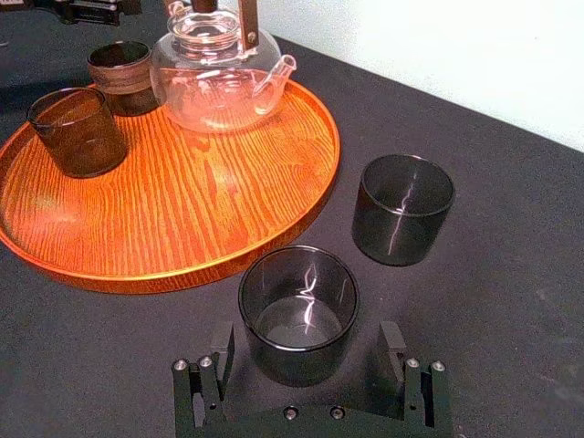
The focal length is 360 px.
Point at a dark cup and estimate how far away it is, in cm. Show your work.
Pixel: (406, 193)
Opposite edges: (373, 259), (421, 158)
Size in the image = sqrt((421 - 373)**2 + (259 - 158)**2) = 112 px
True size ~ 8.4 cm
Distance = focal length * true size / size in the image = 360 * 8.4 / 112 = 27.0 cm
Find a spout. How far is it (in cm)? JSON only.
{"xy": [268, 91], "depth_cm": 34.8}
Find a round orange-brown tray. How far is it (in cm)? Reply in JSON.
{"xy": [195, 204], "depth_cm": 31.2}
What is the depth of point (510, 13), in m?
0.35
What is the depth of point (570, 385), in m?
0.21
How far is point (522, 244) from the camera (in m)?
0.28
